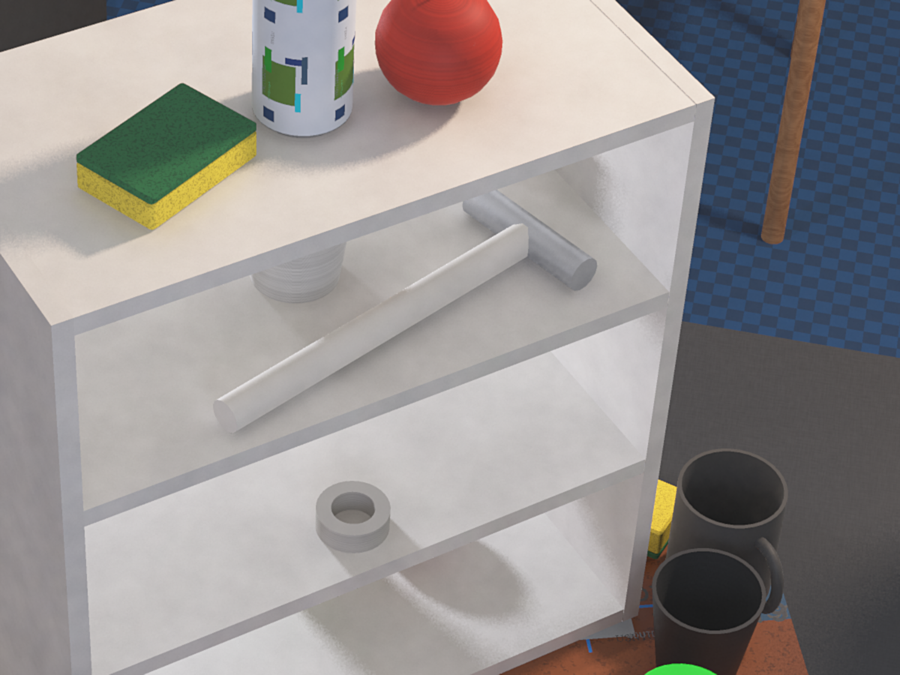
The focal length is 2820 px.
The range from the camera to the hammer at [414, 305] is 1.94 metres.
Measured in 3D, the distance from the surface at [218, 649] to the cup at [706, 610] is 0.38 metres.
The mug at [736, 502] has a depth from the camera of 2.27 metres.
